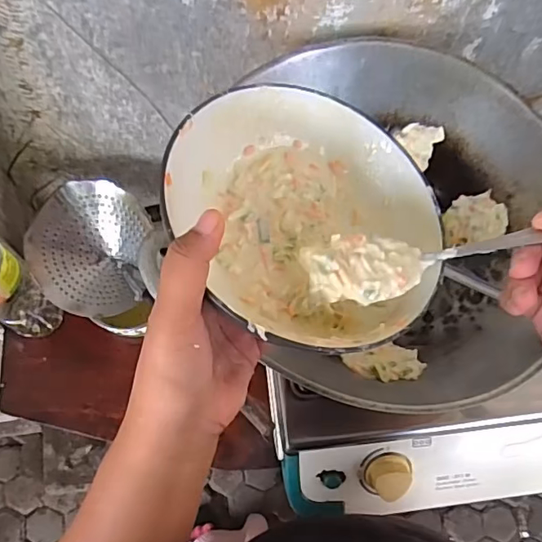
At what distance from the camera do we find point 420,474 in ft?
1.93

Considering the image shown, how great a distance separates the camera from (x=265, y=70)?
557mm

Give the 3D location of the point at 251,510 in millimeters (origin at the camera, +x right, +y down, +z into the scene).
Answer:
(-53, 648, 1326)

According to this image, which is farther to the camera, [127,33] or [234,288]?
[127,33]

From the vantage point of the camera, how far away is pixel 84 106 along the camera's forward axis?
663 mm

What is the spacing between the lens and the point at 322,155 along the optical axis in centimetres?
37.5

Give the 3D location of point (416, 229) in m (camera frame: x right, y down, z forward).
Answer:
(0.096, -0.024, 0.350)

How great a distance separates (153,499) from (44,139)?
564mm

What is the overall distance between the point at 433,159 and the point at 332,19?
0.577 feet

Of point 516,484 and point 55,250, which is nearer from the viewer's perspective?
point 516,484

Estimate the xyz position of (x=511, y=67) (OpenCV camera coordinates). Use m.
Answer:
(0.286, -0.234, 0.659)

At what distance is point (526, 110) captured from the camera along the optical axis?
54.1cm

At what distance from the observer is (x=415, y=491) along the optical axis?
58.7cm

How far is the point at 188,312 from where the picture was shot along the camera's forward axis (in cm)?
25.7

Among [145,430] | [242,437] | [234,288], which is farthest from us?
[242,437]

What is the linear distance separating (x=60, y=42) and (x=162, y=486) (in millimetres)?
486

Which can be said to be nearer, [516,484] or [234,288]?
[234,288]

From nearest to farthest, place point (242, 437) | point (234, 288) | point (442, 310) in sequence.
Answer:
1. point (234, 288)
2. point (442, 310)
3. point (242, 437)

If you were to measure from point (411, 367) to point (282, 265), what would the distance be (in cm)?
20.3

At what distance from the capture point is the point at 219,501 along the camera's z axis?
4.379 feet

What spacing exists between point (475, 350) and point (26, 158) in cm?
61.7

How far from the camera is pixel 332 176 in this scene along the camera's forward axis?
1.234 ft

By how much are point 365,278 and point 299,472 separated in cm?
35.9
